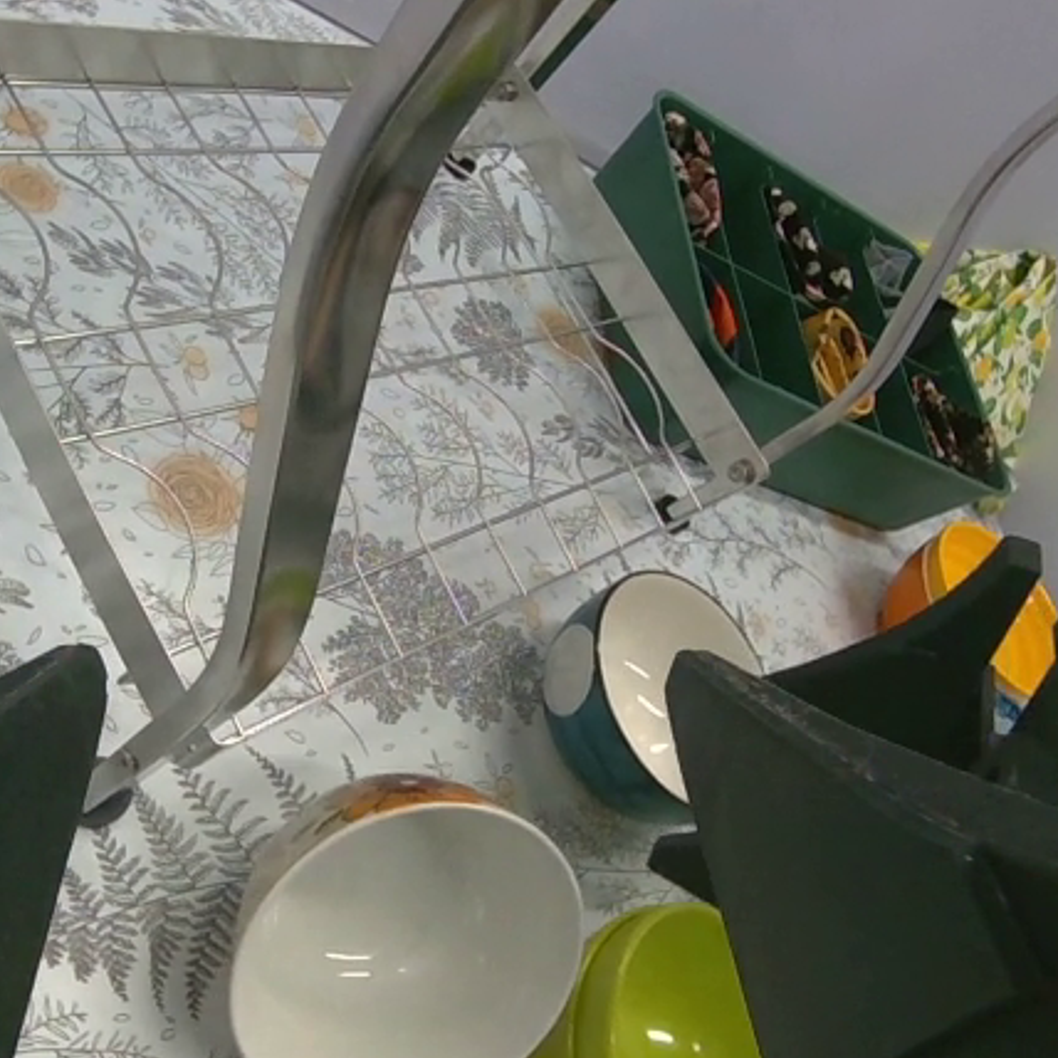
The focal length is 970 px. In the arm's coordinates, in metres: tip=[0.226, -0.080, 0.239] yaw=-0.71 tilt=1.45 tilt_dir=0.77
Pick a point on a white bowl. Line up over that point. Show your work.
White bowl: at (404, 965)
Spot straight below the gripper: (7, 909)
Error right in the image ≈ 0.125 m
Error up in the image ≈ -0.011 m
Image right, in the arm's axes = (cos(yaw), sin(yaw)) = (cos(-0.71), sin(-0.71)) = (0.758, -0.652)
Image up, in the arm's axes = (-sin(yaw), cos(yaw)) = (0.652, 0.758)
Move = error right × image right + error up × image up = 0.125 × (0.758, -0.652) + (-0.011) × (0.652, 0.758) = (0.088, -0.090) m
Goal = tip + move = (0.226, -0.080) + (0.088, -0.090) = (0.314, -0.170) m
Length of the move = √(0.088² + (-0.090)²) = 0.126 m
Lined up to begin with (within 0.02 m)? 0.126 ≥ 0.02, so no
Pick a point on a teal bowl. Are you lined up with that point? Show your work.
Teal bowl: at (614, 651)
Spot straight below the gripper: (7, 909)
Error right in the image ≈ 0.218 m
Error up in the image ≈ 0.121 m
Image right, in the arm's axes = (cos(yaw), sin(yaw)) = (cos(-0.71), sin(-0.71)) = (0.758, -0.652)
Image up, in the arm's axes = (-sin(yaw), cos(yaw)) = (0.652, 0.758)
Move = error right × image right + error up × image up = 0.218 × (0.758, -0.652) + 0.121 × (0.652, 0.758) = (0.244, -0.050) m
Goal = tip + move = (0.226, -0.080) + (0.244, -0.050) = (0.470, -0.130) m
Length of the move = √(0.244² + (-0.050)²) = 0.249 m
Lined up (within 0.02 m)? 0.249 ≥ 0.02, so no
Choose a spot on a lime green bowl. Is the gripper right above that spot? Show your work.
Lime green bowl: at (663, 1039)
Spot straight below the gripper: (7, 909)
Error right in the image ≈ 0.254 m
Error up in the image ≈ -0.028 m
Image right, in the arm's axes = (cos(yaw), sin(yaw)) = (cos(-0.71), sin(-0.71)) = (0.758, -0.652)
Image up, in the arm's axes = (-sin(yaw), cos(yaw)) = (0.652, 0.758)
Move = error right × image right + error up × image up = 0.254 × (0.758, -0.652) + (-0.028) × (0.652, 0.758) = (0.174, -0.187) m
Goal = tip + move = (0.226, -0.080) + (0.174, -0.187) = (0.400, -0.267) m
Length of the move = √(0.174² + (-0.187)²) = 0.255 m
Lined up (within 0.02 m)? 0.255 ≥ 0.02, so no
